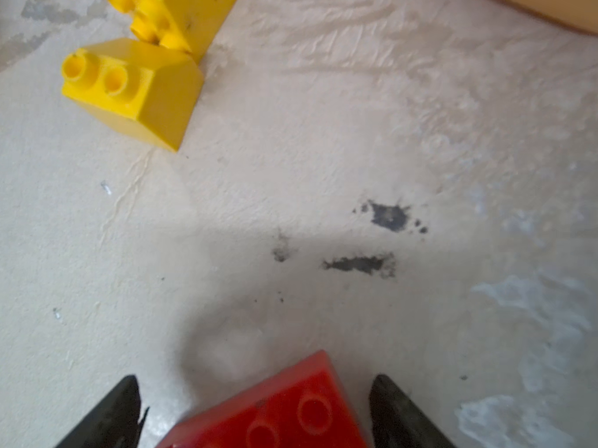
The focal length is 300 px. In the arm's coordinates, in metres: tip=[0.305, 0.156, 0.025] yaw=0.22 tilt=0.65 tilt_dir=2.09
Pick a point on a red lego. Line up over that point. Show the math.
Red lego: pixel (275, 445)
Going straight down, the gripper lands at: (251, 401)
Gap right in the image: about 0.009 m
Gap up in the image: about -0.005 m
Image right, in the arm's axes = (cos(yaw), sin(yaw)) = (cos(0.22), sin(0.22)) = (0.976, 0.218)
Image up, in the arm's axes = (-sin(yaw), cos(yaw)) = (-0.218, 0.976)
Move = gap right * image right + gap up * image up = 0.009 * (0.976, 0.218) + (-0.005) * (-0.218, 0.976) = (0.010, -0.003) m
Goal = tip + move = (0.305, 0.156) + (0.010, -0.003) = (0.315, 0.153) m
Distance to move = sqrt(0.010^2 + (-0.003)^2) = 0.010 m
Lined up to begin with (within 0.02 m)? 0.010 < 0.02, so yes
